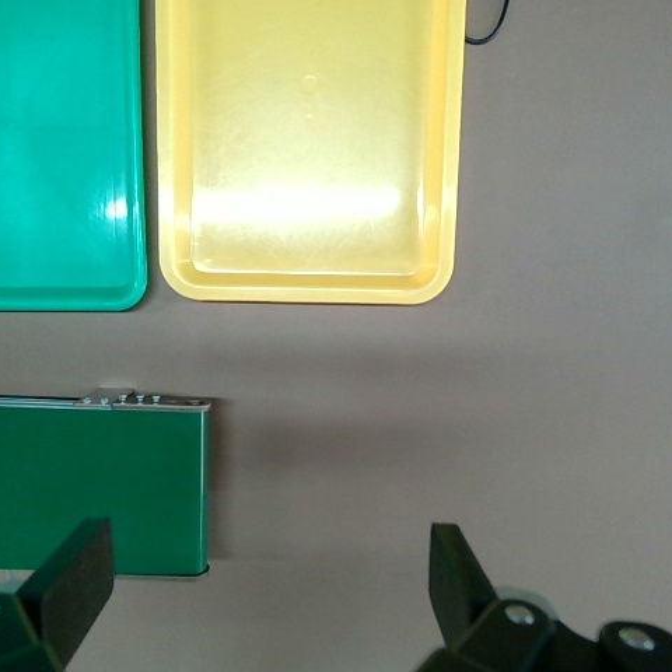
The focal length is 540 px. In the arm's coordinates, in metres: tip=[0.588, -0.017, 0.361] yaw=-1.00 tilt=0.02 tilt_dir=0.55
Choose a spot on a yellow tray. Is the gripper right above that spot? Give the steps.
Yellow tray: at (310, 112)
Going straight down, the gripper lands at: (296, 365)
Error right in the image ≈ 0.016 m
Error up in the image ≈ 0.234 m
Image right, in the arm's axes = (cos(yaw), sin(yaw)) = (cos(-1.00), sin(-1.00)) = (0.540, -0.841)
Image up, in the arm's axes = (-sin(yaw), cos(yaw)) = (0.841, 0.540)
Move = error right * image right + error up * image up = 0.016 * (0.540, -0.841) + 0.234 * (0.841, 0.540) = (0.205, 0.113) m
Target = tip + move = (0.588, -0.017) + (0.205, 0.113) = (0.793, 0.096) m
Distance to move = sqrt(0.205^2 + 0.113^2) = 0.234 m
Lined up (within 0.02 m)? 0.234 >= 0.02, so no
